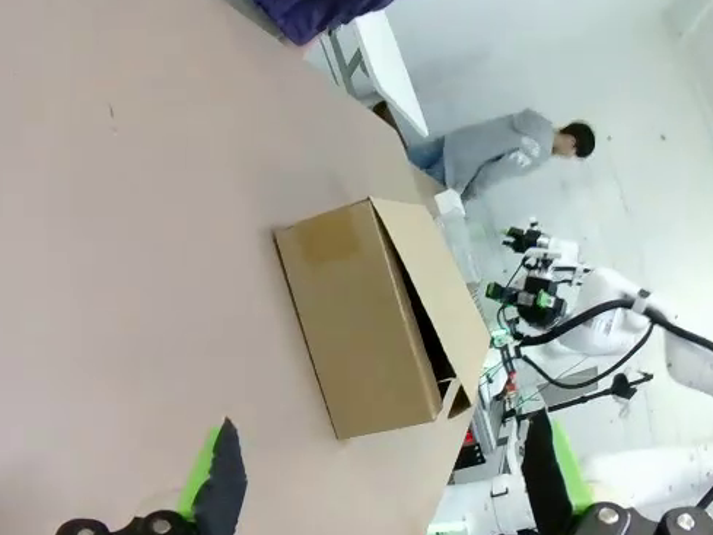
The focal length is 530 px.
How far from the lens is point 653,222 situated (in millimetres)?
3038

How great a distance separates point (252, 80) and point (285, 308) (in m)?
0.228

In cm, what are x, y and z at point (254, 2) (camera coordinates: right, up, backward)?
(-12.0, 31.5, -56.7)

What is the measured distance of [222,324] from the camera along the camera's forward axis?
326 millimetres

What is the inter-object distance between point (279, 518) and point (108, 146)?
0.823 ft

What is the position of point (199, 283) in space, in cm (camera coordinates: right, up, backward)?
(-9.7, -1.0, -31.5)

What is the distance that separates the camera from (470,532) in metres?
0.863

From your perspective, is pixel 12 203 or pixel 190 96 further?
pixel 190 96

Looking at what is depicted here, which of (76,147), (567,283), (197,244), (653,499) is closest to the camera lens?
(76,147)

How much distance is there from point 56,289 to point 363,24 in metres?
1.128

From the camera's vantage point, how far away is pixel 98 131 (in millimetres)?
263

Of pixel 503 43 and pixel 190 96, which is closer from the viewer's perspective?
pixel 190 96

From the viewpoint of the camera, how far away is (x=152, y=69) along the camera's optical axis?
0.326m

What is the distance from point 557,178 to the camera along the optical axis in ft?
10.577

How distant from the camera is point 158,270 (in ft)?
0.928

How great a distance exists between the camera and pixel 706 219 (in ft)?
9.555

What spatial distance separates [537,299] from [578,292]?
115 mm

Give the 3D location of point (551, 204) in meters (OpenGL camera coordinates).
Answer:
(1.262, 0.406, -3.248)

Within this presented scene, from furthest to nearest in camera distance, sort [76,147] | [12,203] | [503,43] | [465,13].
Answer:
1. [503,43]
2. [465,13]
3. [76,147]
4. [12,203]

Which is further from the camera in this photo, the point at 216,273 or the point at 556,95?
the point at 556,95

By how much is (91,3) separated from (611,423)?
12.051 feet

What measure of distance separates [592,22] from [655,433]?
2.734 meters

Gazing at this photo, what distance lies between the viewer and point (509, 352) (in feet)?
6.744
